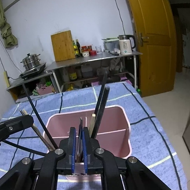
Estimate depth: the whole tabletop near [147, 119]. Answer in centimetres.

32.3 cm

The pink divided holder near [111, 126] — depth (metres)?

0.216 m

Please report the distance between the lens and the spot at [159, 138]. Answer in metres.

0.250 m

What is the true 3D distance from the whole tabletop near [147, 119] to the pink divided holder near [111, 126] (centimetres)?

18.2 cm

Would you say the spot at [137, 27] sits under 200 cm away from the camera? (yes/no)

Yes

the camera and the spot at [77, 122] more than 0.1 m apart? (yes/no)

Yes

